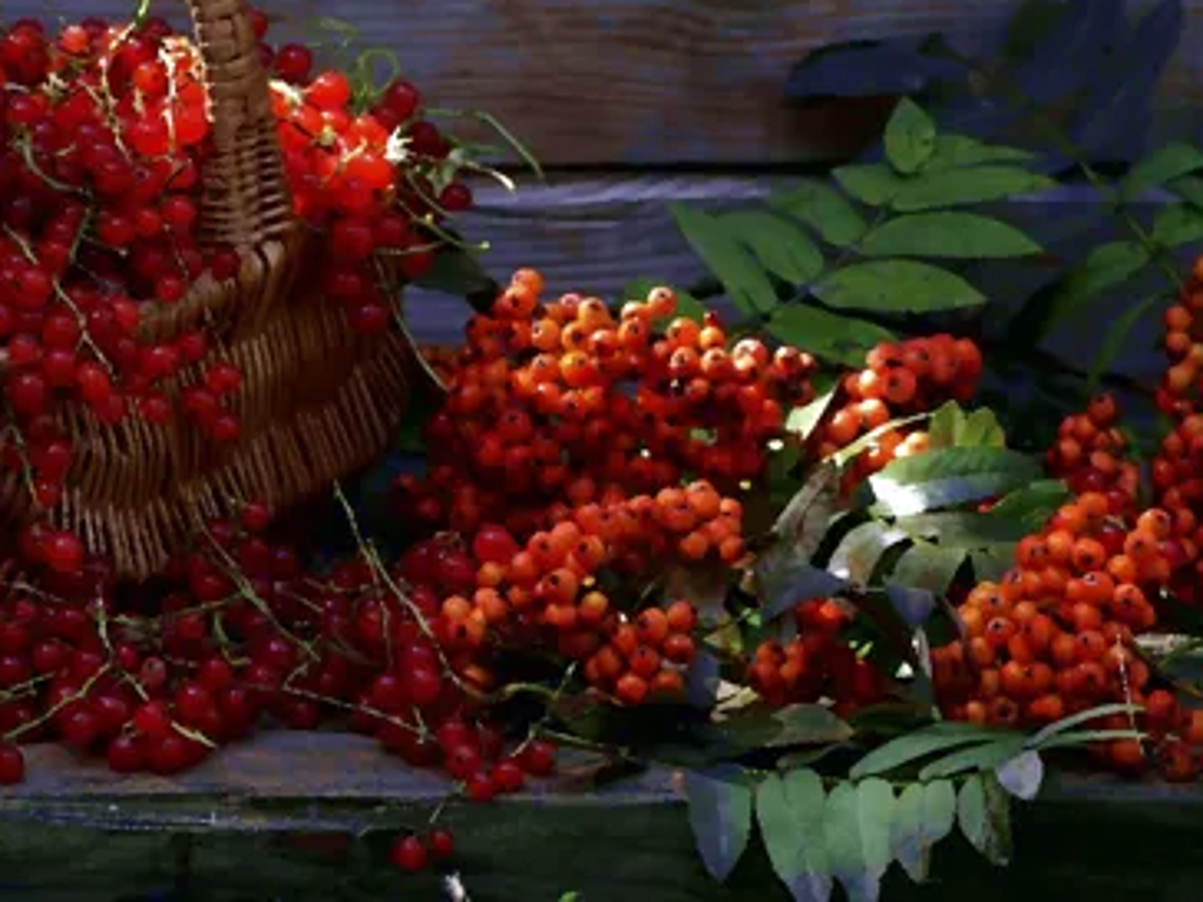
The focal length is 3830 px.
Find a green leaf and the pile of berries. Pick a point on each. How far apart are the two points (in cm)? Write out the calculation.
Green leaf: at (950, 477), depth ≈ 110.2 cm
Pile of berries: at (24, 239), depth ≈ 108.3 cm
Gap in the image plane ≈ 27.3 cm
Depth gap = 110.2 - 108.3 = 1.9 cm
Total distance = √(gap in the image plane² + depth gap²) = √(27.3² + 1.9²) = 27.4 cm
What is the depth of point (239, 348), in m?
1.131
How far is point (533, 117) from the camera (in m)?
1.410
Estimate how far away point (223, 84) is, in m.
1.105
